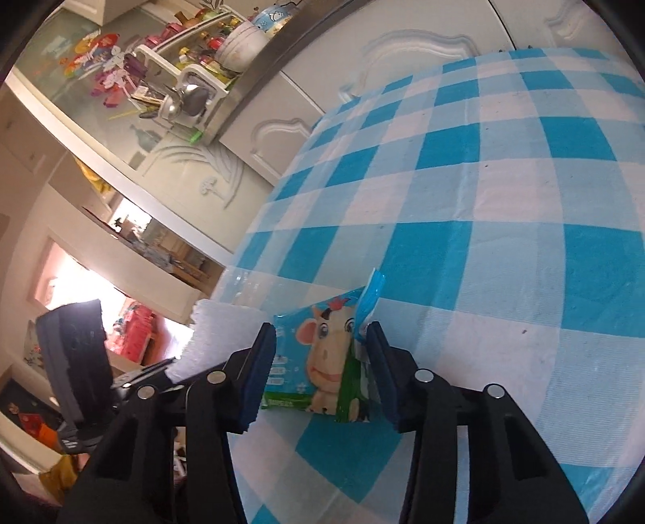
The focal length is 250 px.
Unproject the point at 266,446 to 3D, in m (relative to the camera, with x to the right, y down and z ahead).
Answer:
(-0.041, 0.126, 0.139)

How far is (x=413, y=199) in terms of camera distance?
169 millimetres

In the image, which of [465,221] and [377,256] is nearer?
[465,221]

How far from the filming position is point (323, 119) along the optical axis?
451 mm

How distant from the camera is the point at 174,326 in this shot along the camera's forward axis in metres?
2.76

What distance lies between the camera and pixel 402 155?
0.21 meters

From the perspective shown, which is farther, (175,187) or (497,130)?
(175,187)

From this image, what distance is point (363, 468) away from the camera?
0.308 feet

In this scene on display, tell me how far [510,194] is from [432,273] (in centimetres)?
7.2

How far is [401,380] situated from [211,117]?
2.578 ft

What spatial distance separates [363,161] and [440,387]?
9.11 inches

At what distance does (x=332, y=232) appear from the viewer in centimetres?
21.4

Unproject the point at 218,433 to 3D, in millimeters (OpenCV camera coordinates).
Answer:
(-29, 45, 52)

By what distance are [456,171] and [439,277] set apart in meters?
0.09

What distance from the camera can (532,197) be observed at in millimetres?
102

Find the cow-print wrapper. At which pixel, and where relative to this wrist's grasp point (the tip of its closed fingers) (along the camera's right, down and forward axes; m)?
[323,355], offset (-0.002, 0.011, 0.000)

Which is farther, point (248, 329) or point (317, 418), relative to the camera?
point (248, 329)

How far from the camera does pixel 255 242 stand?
1.058 ft
